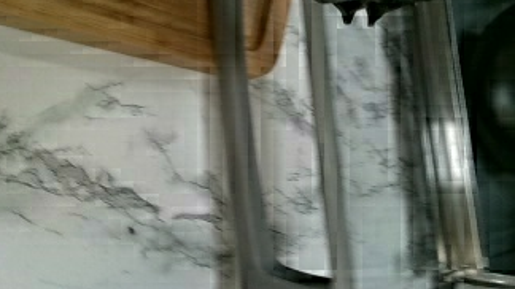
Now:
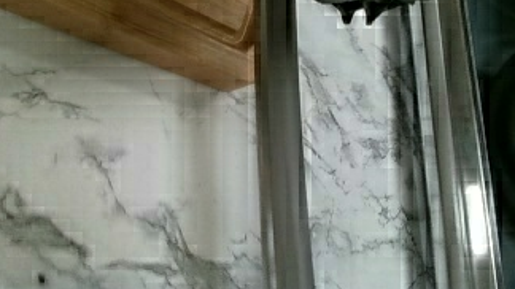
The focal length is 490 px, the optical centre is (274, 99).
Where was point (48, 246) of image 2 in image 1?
[133, 208]
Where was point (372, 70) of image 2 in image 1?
[372, 44]
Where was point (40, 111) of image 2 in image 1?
[116, 113]
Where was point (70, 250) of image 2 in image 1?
[148, 209]
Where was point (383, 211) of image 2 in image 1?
[384, 161]
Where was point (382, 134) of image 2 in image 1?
[381, 97]
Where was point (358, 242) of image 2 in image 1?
[365, 187]
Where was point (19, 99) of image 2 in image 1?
[101, 106]
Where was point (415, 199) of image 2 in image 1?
[412, 149]
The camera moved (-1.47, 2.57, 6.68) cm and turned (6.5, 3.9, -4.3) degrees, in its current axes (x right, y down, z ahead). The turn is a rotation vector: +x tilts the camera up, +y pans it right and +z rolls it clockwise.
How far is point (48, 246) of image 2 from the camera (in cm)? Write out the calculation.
In image 1: (133, 208)
Lens distortion: small
With the camera's turn undone = (133, 208) rotated by (-6.5, -3.9, 4.3) degrees = (80, 258)
Parallax in x = 80 - 48 = 32 px
Pixels from centre = 80 - 274 = -194 px
Depth = (focal length · move right - pixels from centre · move ahead) / parallax = (490 · (-1.47) - (-194) · 6.68) / 32 = (-720.3 - (-1295.92)) / 32 = 575.62 / 32 = 18.0 cm
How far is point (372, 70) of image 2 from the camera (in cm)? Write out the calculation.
In image 1: (372, 44)
Lens distortion: small
With the camera's turn undone = (372, 44) rotated by (-6.5, -3.9, 4.3) degrees = (339, 106)
Parallax in y = 106 - 70 = 36 px
Pixels from centre = 106 - 99 = 7 px
Depth = (focal length · move down - pixels from centre · move ahead) / parallax = (490 · 2.57 - 7 · 6.68) / 36 = (1259.3 - 46.76) / 36 = 1212.54 / 36 = 33.7 cm
